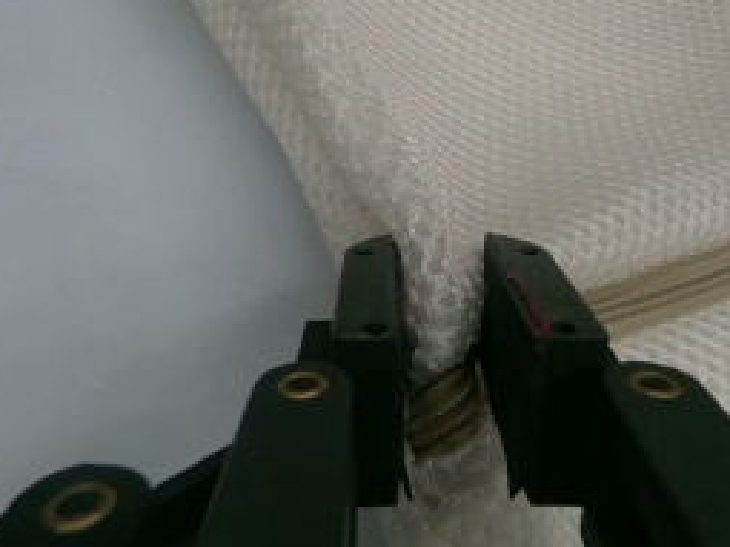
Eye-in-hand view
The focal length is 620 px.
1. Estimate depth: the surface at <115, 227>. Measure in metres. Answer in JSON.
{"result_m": 0.134}
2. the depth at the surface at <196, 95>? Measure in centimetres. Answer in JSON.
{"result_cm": 15.4}
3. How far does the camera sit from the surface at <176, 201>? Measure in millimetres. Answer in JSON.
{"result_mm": 139}
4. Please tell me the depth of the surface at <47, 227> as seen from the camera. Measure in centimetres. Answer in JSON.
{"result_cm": 13.2}
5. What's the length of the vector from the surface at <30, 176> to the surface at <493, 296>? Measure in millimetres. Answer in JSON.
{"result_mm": 106}
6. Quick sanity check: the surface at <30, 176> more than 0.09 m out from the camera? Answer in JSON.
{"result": true}
